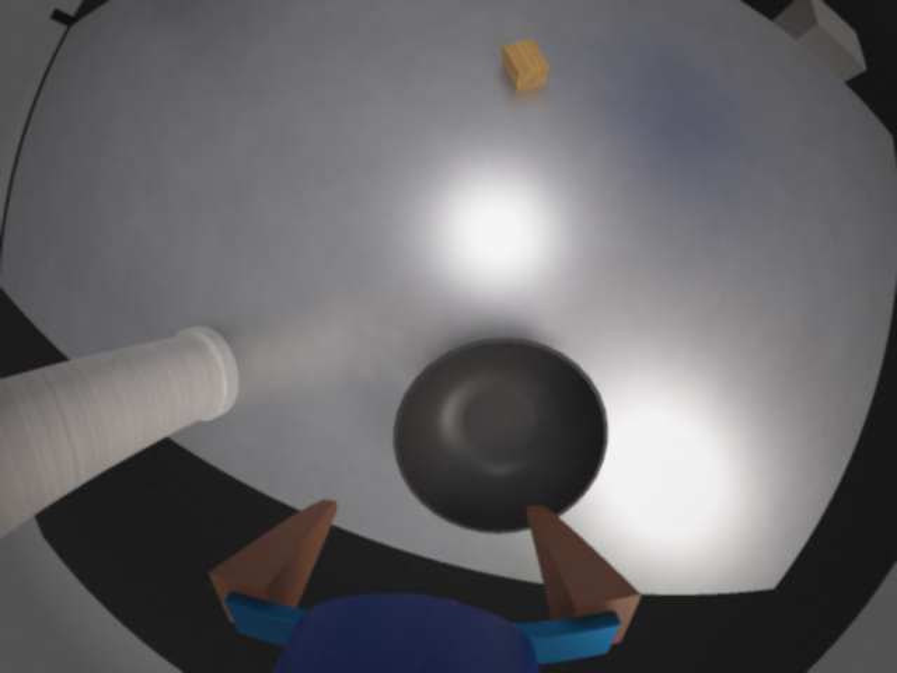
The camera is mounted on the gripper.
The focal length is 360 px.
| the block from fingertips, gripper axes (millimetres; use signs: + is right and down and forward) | [+62, -266, +94] |
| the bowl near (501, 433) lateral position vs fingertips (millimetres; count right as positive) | +46 |
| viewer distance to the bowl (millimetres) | 268 |
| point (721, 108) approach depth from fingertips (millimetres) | 103 |
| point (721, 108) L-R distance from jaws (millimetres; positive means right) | +252 |
